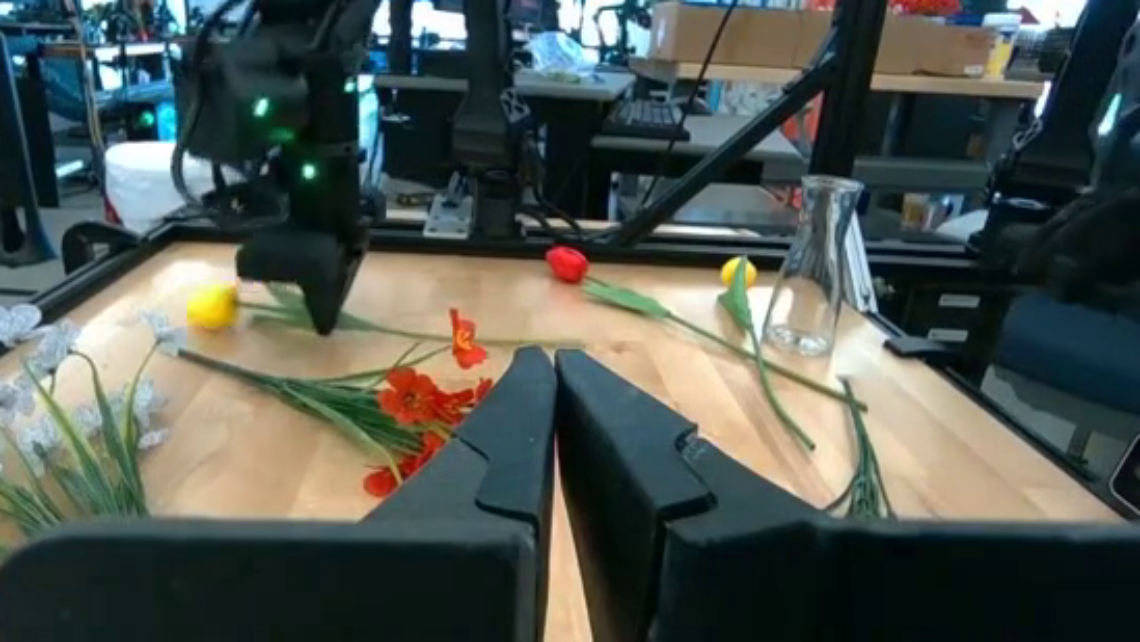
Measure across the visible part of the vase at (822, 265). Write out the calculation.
True size ≈ 4.8 cm
Endpoints: (786, 259), (845, 270)
Size in the image = √((845 − 786)² + (270 − 259)²) = 60 px
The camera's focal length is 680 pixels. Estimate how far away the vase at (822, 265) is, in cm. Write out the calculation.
Depth = focal length × true size ÷ size in the image = 680 × 4.8 ÷ 60 = 54.4 cm
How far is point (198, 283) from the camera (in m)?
0.63
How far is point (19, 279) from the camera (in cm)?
274.0
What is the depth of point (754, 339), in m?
0.57
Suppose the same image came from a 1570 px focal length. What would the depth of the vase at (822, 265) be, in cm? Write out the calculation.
Depth = focal length × true size ÷ size in the image = 1570 × 4.8 ÷ 60 = 125.6 cm
